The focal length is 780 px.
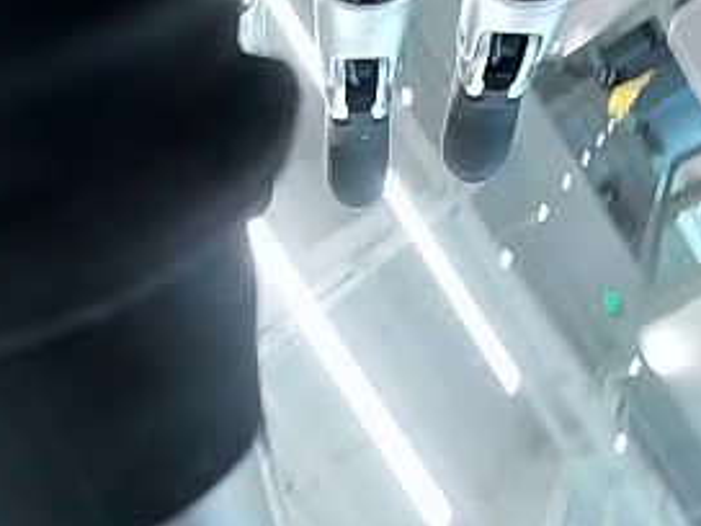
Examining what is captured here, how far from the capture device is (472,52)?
18.2 cm

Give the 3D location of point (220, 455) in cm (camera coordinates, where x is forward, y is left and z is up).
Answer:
(6.9, 1.2, -1.7)

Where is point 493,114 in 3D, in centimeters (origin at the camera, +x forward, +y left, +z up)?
(19.9, -3.4, 3.5)

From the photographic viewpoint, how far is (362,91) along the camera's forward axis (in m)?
0.186

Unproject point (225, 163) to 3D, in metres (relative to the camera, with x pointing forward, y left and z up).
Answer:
(0.062, 0.010, 0.008)

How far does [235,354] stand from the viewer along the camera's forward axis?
0.229 feet

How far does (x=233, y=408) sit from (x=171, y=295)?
1.3 cm

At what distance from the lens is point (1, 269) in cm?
5.0

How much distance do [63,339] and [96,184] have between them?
0.012 meters

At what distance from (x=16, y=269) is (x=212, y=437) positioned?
0.082 ft

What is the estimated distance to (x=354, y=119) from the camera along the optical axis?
19.3cm

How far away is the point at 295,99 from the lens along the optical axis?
0.072 metres

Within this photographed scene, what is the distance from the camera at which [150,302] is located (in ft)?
0.206

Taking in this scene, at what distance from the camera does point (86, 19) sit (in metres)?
0.050

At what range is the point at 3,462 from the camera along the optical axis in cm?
5.6

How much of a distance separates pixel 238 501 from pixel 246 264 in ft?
0.074
